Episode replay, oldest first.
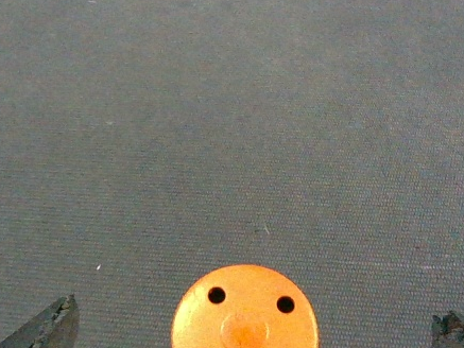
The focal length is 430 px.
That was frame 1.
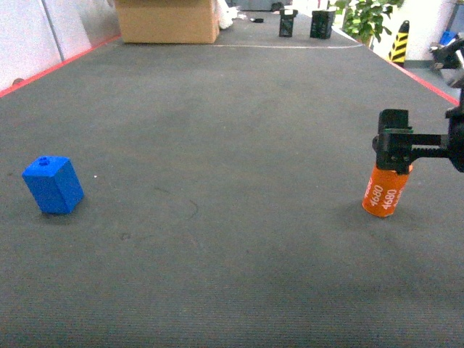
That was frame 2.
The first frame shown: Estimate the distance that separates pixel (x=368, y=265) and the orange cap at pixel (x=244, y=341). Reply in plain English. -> Roughly 11.9 centimeters.
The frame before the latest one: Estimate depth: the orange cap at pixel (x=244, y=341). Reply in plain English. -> It's roughly 11.5 centimeters from the lens.
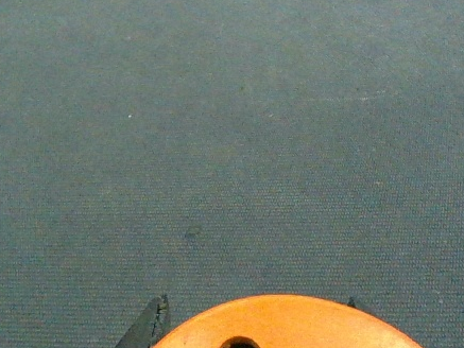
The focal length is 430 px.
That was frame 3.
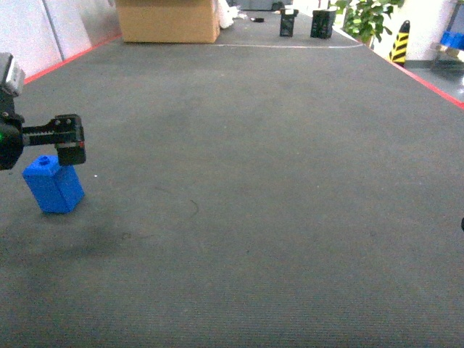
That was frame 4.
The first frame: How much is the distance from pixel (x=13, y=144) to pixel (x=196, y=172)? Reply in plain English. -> Looks like 12.1 centimeters.
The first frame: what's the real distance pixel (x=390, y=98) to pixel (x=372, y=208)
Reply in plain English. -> It comes to 8.3 centimeters.
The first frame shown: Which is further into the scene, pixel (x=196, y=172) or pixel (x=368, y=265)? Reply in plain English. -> The farther one is pixel (x=196, y=172).
